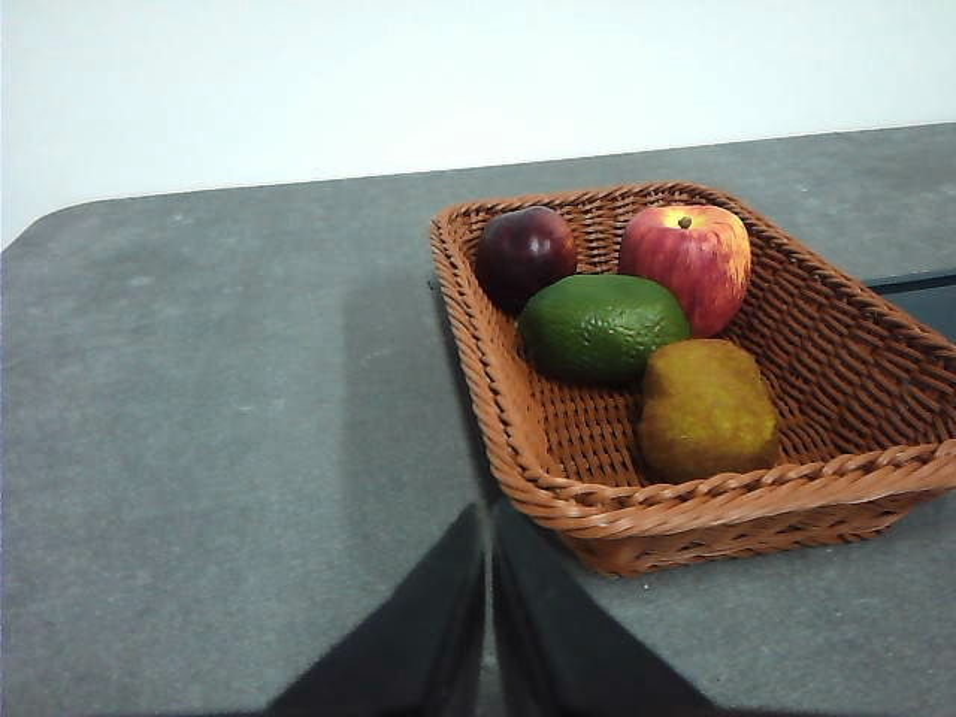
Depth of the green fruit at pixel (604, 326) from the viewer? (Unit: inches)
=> 12.5 in.
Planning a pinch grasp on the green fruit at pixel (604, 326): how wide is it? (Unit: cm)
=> 5.6 cm.
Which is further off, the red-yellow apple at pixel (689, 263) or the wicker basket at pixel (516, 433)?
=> The red-yellow apple.
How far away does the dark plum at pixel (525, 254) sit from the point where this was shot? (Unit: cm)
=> 38.3 cm.
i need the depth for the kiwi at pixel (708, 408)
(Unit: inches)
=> 10.2 in.
